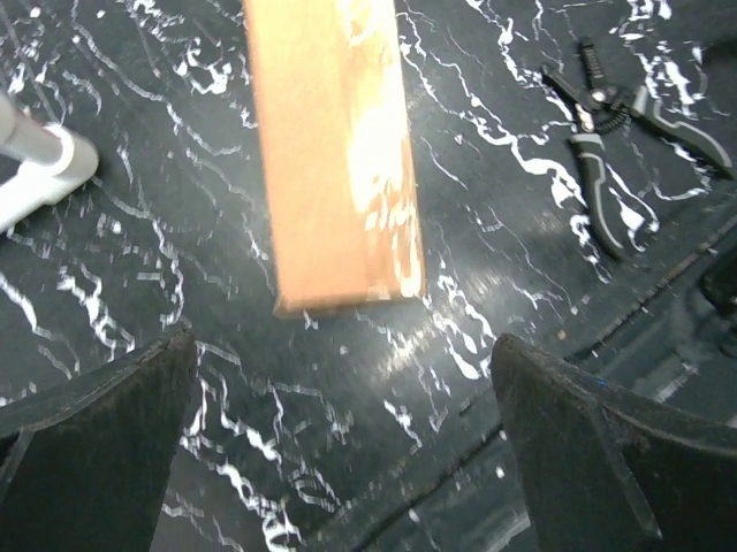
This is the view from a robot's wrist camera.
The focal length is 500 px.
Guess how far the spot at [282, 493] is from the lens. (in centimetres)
Around 38.6 cm.
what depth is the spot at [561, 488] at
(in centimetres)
Around 10.2 cm.
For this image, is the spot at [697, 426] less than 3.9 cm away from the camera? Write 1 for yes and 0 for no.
0
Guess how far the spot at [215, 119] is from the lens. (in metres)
Around 0.377 m.
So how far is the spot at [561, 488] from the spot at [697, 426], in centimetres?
Around 3.1 cm.
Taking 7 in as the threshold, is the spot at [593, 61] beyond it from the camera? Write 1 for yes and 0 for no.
1
